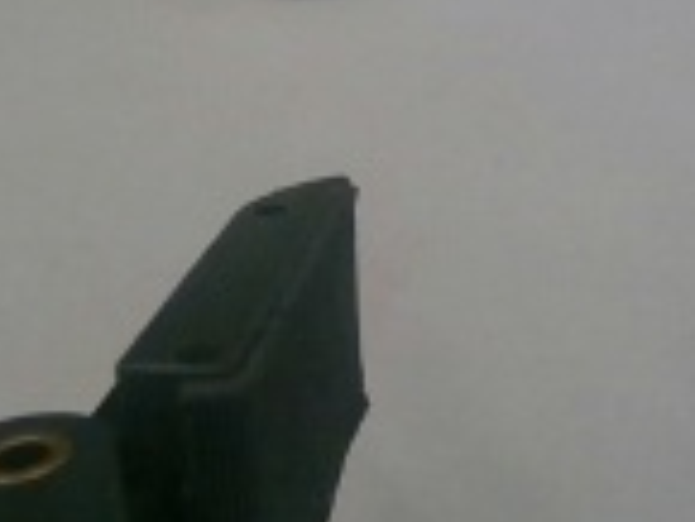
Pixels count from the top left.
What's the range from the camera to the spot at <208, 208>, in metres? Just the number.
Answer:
0.208
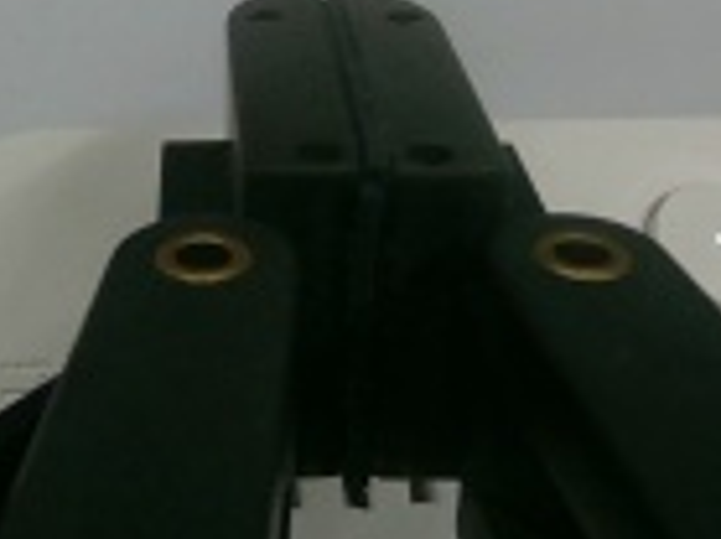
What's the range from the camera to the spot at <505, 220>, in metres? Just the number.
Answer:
0.083
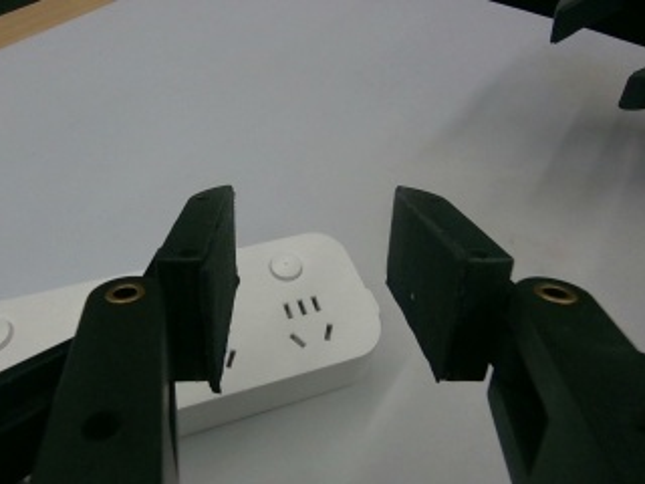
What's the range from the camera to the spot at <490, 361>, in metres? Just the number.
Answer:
0.088
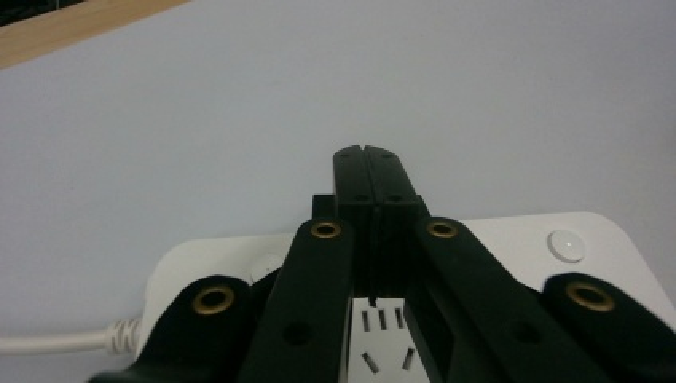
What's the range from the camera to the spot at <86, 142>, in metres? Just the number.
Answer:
0.213
